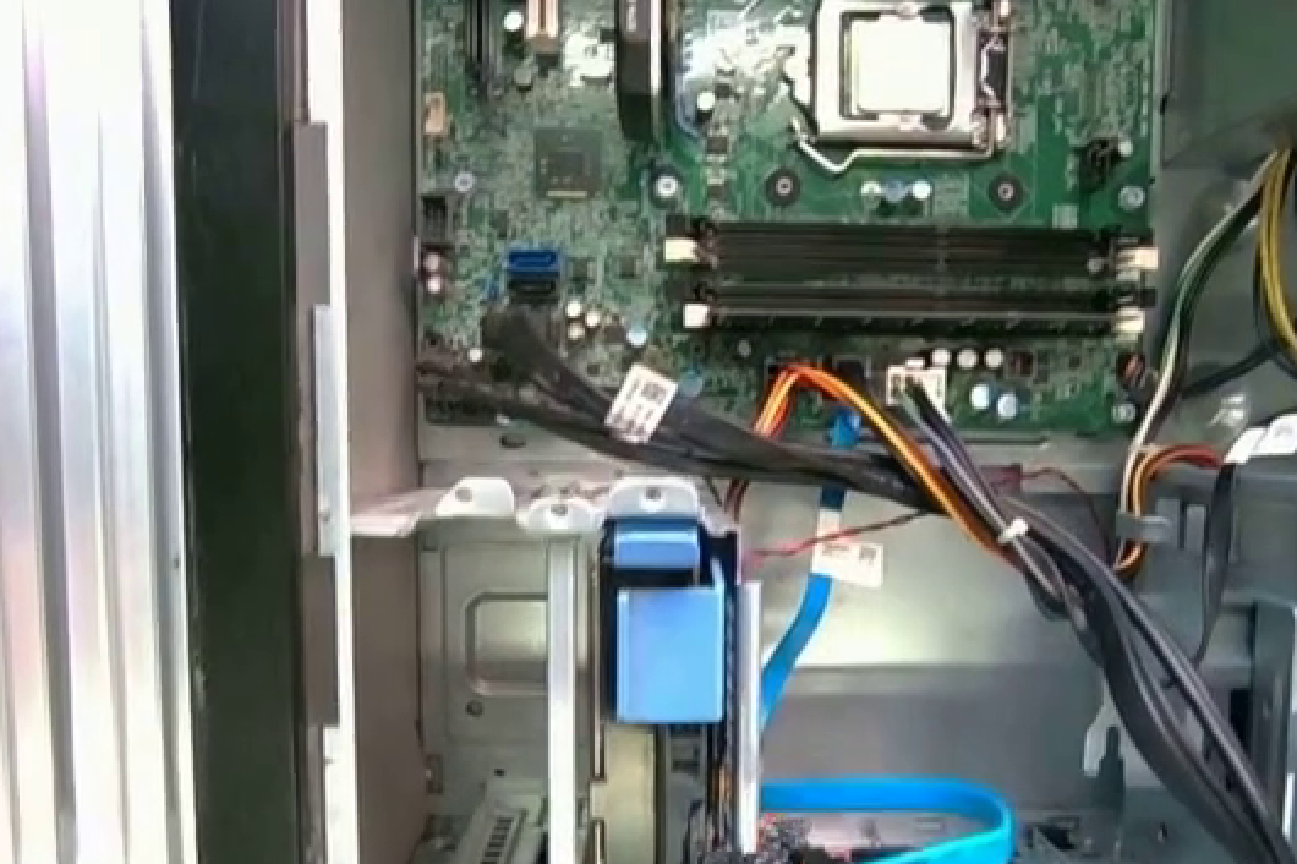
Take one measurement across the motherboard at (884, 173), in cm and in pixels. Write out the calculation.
Actual size ≈ 24.3 cm
Opposite edges: (419, 173), (1148, 173)
Apparent size = 1148 − 419 = 729 px
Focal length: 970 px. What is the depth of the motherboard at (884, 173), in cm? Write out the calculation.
Distance from the camera = focal length × actual size / apparent size = 970 × 24.3 / 729 = 32.3 cm
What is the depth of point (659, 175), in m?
0.32
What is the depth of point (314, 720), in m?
0.18
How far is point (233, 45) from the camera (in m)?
0.16
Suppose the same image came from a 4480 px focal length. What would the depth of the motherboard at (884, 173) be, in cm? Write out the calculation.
Distance from the camera = focal length × actual size / apparent size = 4480 × 24.3 / 729 = 149.3 cm
